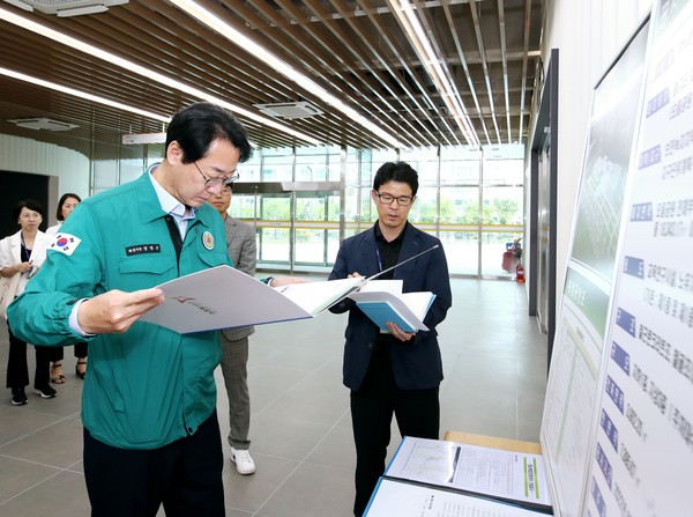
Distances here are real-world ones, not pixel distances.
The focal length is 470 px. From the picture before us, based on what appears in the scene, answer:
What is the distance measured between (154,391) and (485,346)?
523 centimetres

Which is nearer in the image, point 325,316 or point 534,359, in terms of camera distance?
point 534,359

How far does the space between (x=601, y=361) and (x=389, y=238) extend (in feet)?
5.00

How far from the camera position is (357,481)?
86.7 inches

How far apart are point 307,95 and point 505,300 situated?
18.3 ft

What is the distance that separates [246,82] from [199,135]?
6463 mm

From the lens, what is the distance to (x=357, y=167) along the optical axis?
46.7 feet

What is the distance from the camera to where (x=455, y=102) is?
8.41 metres

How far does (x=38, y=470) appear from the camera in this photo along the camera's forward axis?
9.65ft

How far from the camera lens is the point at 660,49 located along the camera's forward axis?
69cm

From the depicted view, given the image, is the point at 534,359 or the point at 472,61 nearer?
the point at 534,359

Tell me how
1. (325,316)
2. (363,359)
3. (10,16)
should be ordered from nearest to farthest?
1. (363,359)
2. (10,16)
3. (325,316)

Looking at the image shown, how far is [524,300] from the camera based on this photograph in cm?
967

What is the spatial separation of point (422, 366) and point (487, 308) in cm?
708

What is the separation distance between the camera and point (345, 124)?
33.9 ft

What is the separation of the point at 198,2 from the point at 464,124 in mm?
6866

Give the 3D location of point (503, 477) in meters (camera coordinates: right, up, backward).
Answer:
(0.41, -0.57, -1.24)

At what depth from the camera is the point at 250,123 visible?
33.8 ft

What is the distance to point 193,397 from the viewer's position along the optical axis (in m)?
1.53

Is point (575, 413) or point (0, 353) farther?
point (0, 353)

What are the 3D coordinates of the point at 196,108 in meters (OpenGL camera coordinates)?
(-0.45, 0.46, -1.44)

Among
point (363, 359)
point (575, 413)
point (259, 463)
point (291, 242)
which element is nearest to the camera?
point (575, 413)

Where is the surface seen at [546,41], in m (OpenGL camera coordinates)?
(2.05, 2.22, -4.85)
